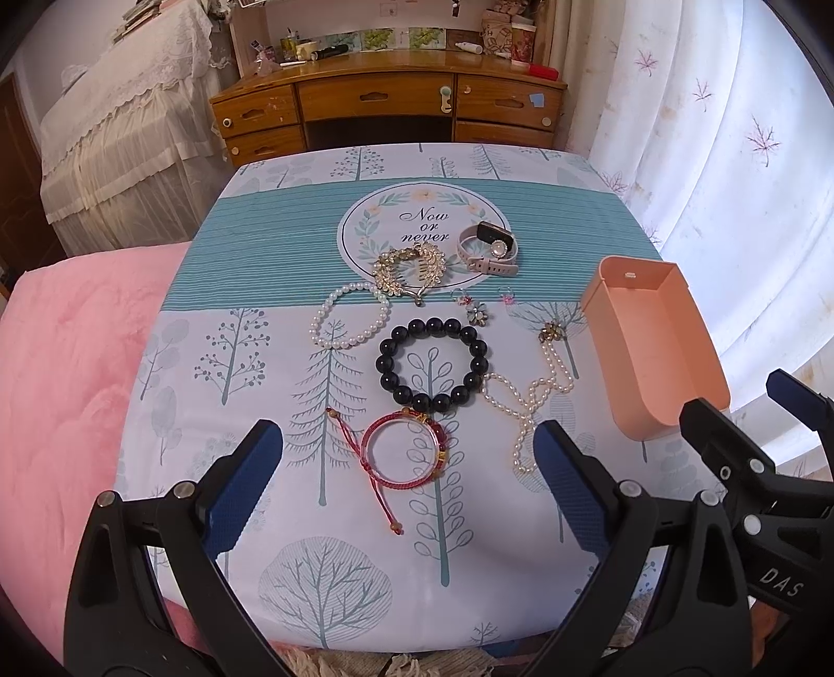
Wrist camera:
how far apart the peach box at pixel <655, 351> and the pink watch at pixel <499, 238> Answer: 8.2 in
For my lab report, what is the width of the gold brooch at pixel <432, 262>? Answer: 2.6 in
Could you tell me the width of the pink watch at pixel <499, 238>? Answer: 2.6 in
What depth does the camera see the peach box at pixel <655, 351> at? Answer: 10.1 in
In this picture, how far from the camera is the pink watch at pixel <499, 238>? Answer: 12.8 in
